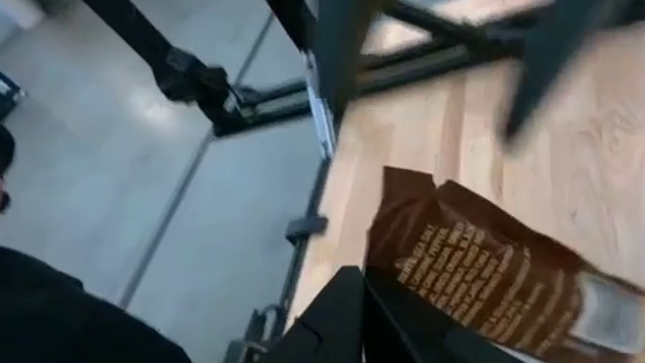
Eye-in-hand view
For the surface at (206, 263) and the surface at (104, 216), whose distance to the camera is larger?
The surface at (104, 216)
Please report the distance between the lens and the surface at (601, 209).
0.41 metres
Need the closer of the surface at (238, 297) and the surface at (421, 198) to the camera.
The surface at (421, 198)
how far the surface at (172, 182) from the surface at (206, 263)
0.84 metres
